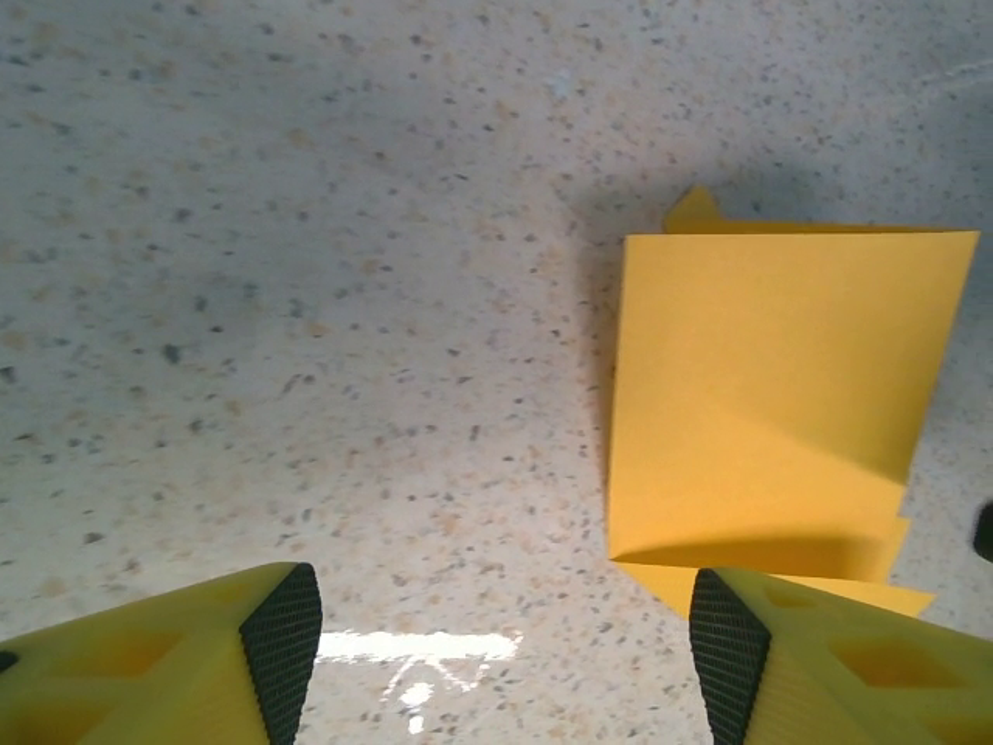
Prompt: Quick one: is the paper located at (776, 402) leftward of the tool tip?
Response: Nope

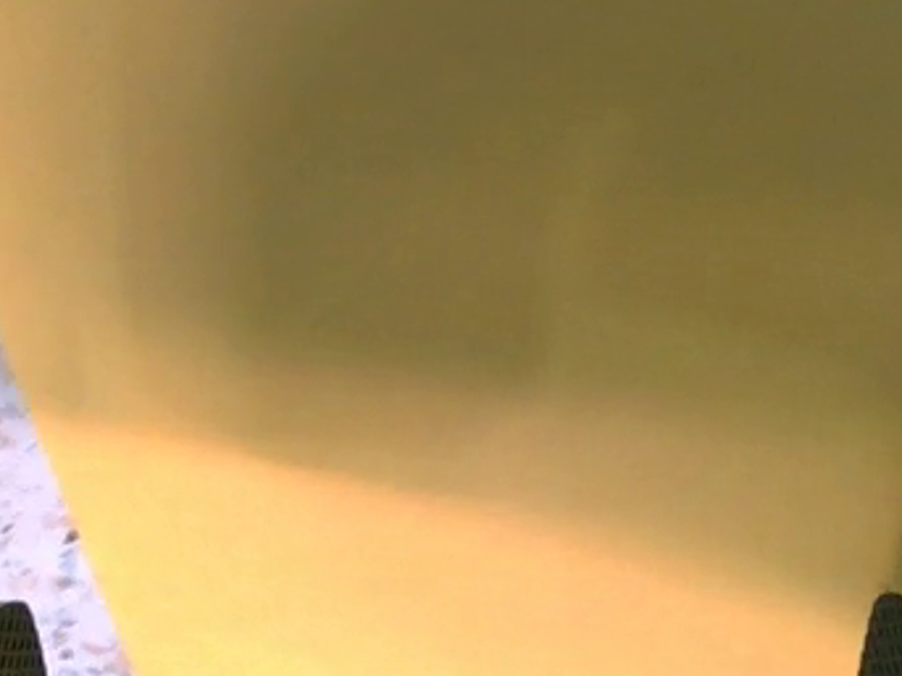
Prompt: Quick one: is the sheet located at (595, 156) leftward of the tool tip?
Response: Nope

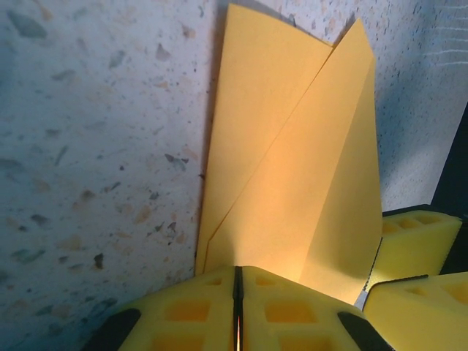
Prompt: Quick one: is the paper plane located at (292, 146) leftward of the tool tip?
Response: Nope

